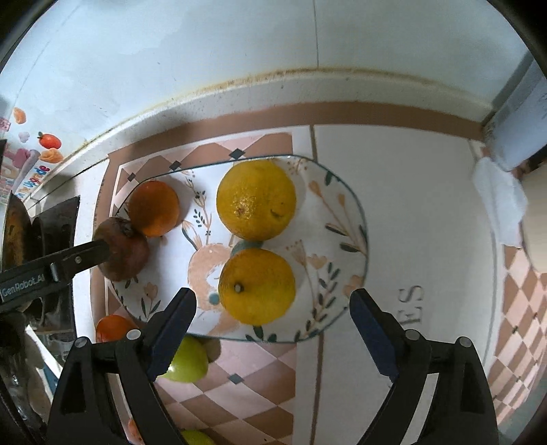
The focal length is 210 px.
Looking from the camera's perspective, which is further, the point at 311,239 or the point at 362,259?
the point at 311,239

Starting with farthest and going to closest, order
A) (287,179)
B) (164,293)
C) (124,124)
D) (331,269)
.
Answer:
1. (124,124)
2. (164,293)
3. (331,269)
4. (287,179)

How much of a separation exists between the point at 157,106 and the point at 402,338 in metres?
0.32

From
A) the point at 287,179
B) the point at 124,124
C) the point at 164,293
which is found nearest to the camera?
the point at 287,179

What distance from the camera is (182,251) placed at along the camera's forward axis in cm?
20.1

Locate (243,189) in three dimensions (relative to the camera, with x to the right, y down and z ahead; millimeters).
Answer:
(-19, -28, 136)

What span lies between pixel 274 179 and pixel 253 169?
1.6 centimetres

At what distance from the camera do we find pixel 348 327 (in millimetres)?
168

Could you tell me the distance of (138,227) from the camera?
168 millimetres

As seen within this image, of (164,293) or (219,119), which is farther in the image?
(219,119)

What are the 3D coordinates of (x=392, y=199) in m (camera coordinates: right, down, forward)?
(0.116, -0.032, 0.179)

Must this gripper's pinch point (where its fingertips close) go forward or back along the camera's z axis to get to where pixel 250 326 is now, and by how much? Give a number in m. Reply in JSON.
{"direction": "forward", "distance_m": 0.035}

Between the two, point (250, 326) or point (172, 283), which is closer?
point (250, 326)

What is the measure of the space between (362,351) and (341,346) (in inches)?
0.86

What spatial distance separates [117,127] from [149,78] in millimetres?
112

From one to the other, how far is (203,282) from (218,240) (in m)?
0.04

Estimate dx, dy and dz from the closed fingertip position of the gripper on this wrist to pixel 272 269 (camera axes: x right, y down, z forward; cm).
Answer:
(-0.1, -1.2, 0.8)

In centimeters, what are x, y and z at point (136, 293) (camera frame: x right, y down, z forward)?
(-15.4, 6.8, 19.6)

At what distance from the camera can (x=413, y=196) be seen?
0.575ft

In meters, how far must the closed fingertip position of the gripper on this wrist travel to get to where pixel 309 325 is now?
0.05

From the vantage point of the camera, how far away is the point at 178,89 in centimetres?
18.9

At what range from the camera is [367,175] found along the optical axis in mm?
188

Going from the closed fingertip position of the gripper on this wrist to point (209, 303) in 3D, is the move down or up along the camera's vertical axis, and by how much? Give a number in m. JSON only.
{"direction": "down", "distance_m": 0.030}

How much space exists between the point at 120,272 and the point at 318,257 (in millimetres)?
184

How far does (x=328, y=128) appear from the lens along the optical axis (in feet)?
0.67

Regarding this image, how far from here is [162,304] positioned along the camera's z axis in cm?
19.0

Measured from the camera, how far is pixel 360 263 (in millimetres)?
151
